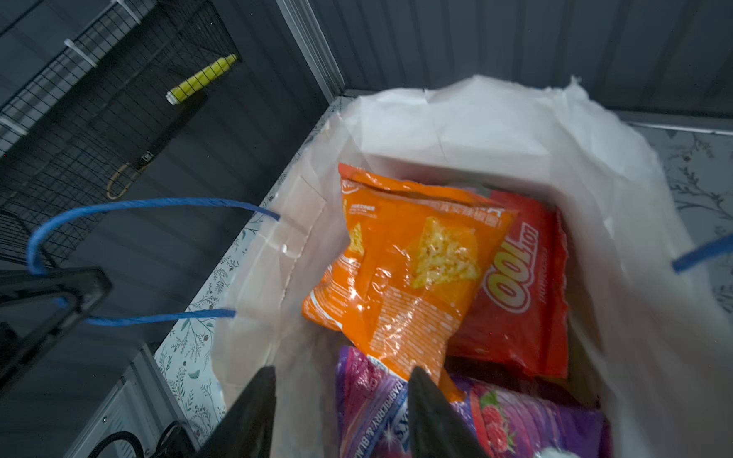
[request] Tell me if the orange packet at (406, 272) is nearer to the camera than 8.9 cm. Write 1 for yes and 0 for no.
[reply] 0
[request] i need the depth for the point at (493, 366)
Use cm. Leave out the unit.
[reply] 20.0
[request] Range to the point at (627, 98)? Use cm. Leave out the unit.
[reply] 44.6
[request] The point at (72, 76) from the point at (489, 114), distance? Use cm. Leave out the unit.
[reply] 53.1
